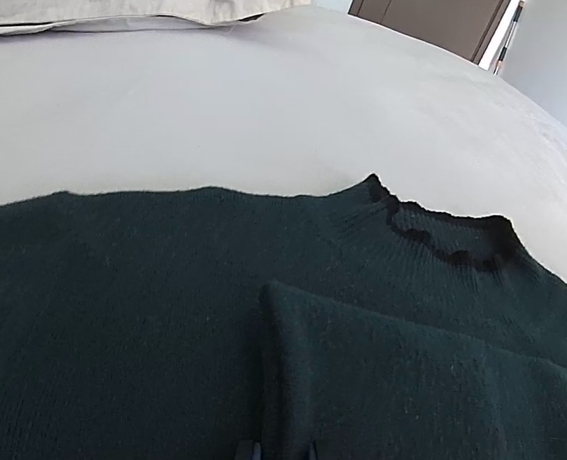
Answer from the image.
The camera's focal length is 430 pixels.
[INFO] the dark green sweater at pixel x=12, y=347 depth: 11.1 cm
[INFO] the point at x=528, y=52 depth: 200.6 cm
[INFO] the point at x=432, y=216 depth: 24.1 cm
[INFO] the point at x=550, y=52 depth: 181.1 cm
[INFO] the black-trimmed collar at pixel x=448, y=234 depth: 23.4 cm
